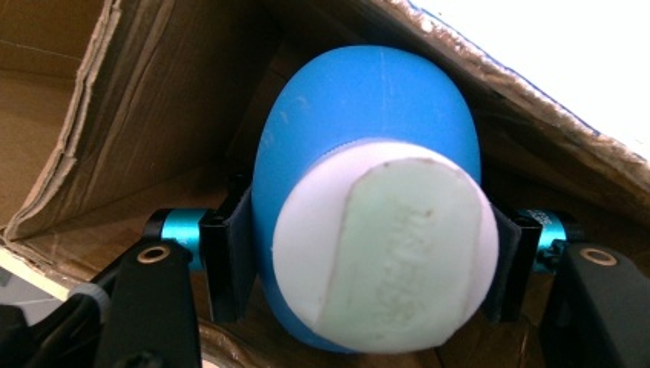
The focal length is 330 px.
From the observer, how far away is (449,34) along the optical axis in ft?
0.22

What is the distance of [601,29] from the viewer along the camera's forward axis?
210mm

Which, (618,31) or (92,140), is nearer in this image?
(92,140)

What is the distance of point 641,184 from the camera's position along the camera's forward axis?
7.1 cm

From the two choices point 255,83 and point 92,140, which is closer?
point 92,140

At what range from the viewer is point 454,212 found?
0.06 meters

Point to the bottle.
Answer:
[359,123]

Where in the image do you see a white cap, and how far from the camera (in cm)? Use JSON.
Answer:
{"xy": [388, 253], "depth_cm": 6.2}

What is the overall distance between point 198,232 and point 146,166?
6.4cm

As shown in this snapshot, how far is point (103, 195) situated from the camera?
0.11 m

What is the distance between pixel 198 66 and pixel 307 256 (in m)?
0.10

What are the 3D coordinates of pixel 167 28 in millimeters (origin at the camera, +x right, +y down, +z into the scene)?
(-44, -43, 93)

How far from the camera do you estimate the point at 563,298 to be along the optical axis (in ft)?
0.23

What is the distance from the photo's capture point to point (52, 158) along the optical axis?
79mm

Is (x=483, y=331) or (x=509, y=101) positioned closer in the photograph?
(x=509, y=101)

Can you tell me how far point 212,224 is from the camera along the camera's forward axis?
77mm

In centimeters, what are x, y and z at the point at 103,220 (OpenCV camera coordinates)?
(-7.1, 1.2, 10.7)

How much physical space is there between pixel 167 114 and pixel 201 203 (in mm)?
51

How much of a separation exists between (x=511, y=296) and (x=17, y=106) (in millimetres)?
199
